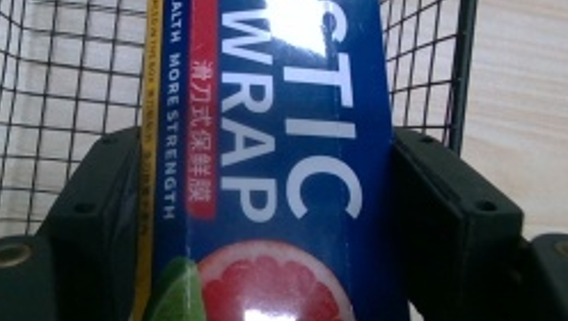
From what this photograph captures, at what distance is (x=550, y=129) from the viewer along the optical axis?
0.797 ft

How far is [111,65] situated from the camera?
0.652 ft

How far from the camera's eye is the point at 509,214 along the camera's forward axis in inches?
2.94

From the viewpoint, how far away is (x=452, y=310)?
0.260 feet

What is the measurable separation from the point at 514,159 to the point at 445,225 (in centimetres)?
18.1

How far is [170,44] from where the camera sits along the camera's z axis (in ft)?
0.275

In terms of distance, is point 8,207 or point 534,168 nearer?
point 8,207

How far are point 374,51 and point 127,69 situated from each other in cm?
13.4

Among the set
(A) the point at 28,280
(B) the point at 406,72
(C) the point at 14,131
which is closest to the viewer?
(A) the point at 28,280

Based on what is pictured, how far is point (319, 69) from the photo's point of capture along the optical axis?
0.090m

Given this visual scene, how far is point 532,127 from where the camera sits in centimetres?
24.1

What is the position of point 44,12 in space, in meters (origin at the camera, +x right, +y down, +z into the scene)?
(-0.099, -0.061, 0.191)

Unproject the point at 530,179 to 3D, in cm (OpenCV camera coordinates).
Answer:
(11.0, 0.8, 24.2)

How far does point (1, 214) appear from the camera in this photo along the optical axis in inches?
7.52

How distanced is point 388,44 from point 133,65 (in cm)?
11.3

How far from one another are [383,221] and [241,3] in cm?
4.5

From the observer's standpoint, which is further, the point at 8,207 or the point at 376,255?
the point at 8,207
